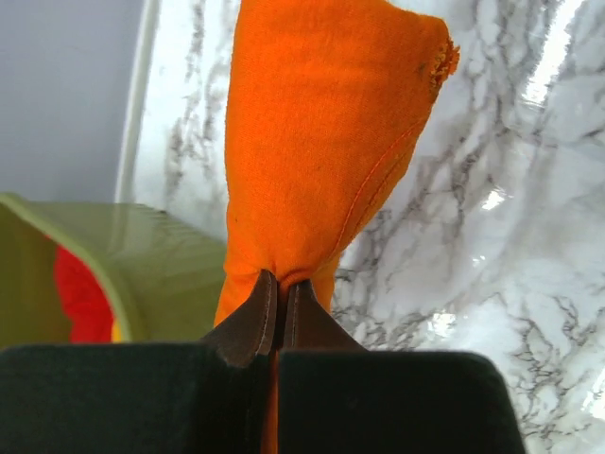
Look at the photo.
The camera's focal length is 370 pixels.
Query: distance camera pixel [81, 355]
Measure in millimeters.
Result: The depth is 33 millimeters.
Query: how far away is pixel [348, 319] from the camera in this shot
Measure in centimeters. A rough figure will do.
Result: About 34 centimeters.
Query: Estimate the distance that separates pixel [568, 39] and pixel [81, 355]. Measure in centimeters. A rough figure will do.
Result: My estimate is 31 centimeters.
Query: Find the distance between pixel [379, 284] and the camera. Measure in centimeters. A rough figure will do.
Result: Looks like 32 centimeters.
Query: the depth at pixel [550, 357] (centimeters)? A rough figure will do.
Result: It's about 26 centimeters away.
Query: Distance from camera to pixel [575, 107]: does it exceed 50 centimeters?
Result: No.
